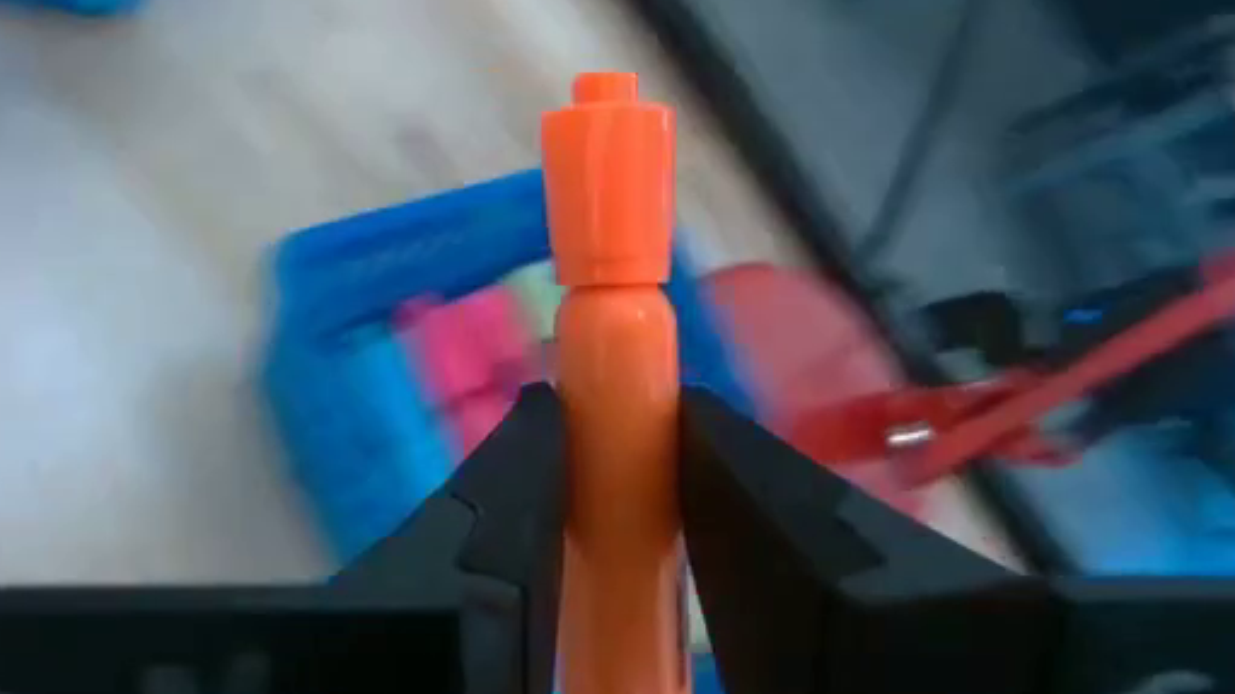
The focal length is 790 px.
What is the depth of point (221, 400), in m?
0.18
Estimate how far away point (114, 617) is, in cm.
3.6
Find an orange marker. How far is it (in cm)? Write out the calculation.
Pixel: (610, 301)
Edges: (559, 393), (678, 390)
Size in the image = √((678 − 559)² + (393 − 390)²) = 119 px
Actual size ≈ 1.4 cm
Depth = focal length × actual size ÷ size in the image = 790 × 1.4 ÷ 119 = 9.3 cm
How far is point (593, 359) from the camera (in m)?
0.09
